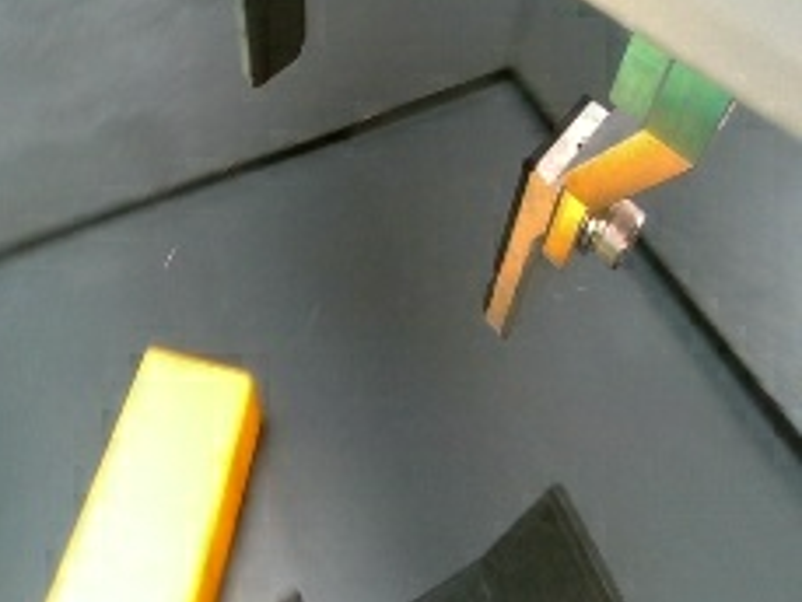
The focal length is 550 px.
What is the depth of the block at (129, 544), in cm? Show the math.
Physical size ≈ 5.5 cm
Edges: (77, 525), (221, 579)
Size in pixels = sqrt((221 - 77)^2 + (579 - 525)^2) = 154 px
Distance from the camera = focal length * physical size / size in pixels = 550 * 5.5 / 154 = 19.6 cm
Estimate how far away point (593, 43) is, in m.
0.332
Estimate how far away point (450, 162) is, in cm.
33.8
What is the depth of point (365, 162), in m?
0.340
